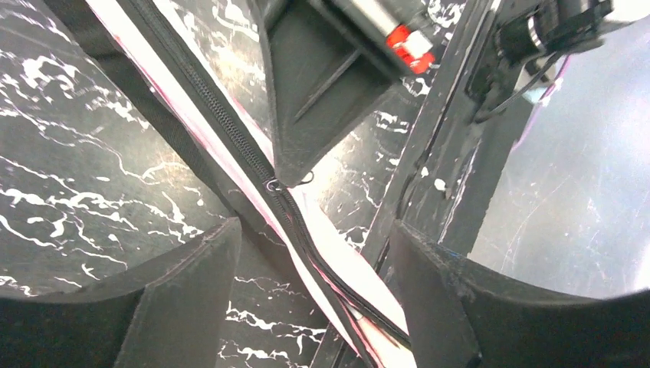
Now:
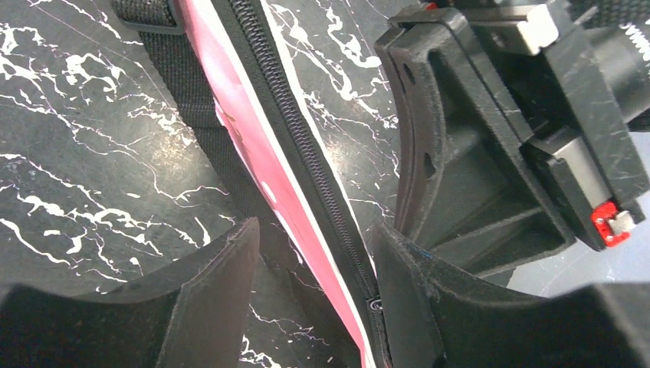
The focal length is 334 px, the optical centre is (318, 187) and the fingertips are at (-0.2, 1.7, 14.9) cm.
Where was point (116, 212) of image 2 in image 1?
[89, 196]
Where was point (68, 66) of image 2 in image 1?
[25, 69]
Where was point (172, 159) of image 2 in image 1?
[133, 142]
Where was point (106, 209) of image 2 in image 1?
[80, 194]
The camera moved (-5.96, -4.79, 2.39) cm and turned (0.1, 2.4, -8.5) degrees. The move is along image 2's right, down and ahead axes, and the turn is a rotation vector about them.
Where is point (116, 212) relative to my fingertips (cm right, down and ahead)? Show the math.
In image 1: (89, 196)
Lens distortion: small
With the camera's turn undone = (89, 196) rotated by (-0.1, -2.4, 8.5) degrees = (69, 161)
Disparity in y = 161 − 212 = -51 px
Pixels from centre = 161 − 187 = -26 px
Depth = (focal length × move down − pixels from centre × move ahead) / disparity = (334 × (-4.79) − (-26) × 2.39) / (-51) = (-1599.86 − (-62.14)) / (-51) = -1537.72 / (-51) = 30.2 cm
Right of the camera ≈ -18.5 cm
Down from the camera ≈ 2.3 cm
Offset = (right, down, depth) − fingertips = (-18.5, 2.3, 30.2) − (-0.2, 1.7, 14.9) = (-18.3, 0.6, 15.3) cm
Between the fingers? no
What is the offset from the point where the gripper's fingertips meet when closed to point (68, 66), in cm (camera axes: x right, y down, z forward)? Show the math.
In image 1: (25, 69)
Lens distortion: small
With the camera's turn undone = (25, 69) rotated by (-0.1, -2.4, 8.5) degrees = (21, 21)
Disparity in x = 21 − 68 = -47 px
Pixels from centre = 21 − 318 = -297 px
Depth = (focal length × move right − pixels from centre × move ahead) / disparity = (334 × (-5.96) − (-297) × 2.39) / (-47) = (-1990.64 − (-709.83)) / (-47) = -1280.81 / (-47) = 27.3 cm
Right of the camera ≈ -20.8 cm
Down from the camera ≈ -10.0 cm
Offset = (right, down, depth) − fingertips = (-20.8, -10.0, 27.3) − (-0.2, 1.7, 14.9) = (-20.6, -11.7, 12.4) cm
Between the fingers? no
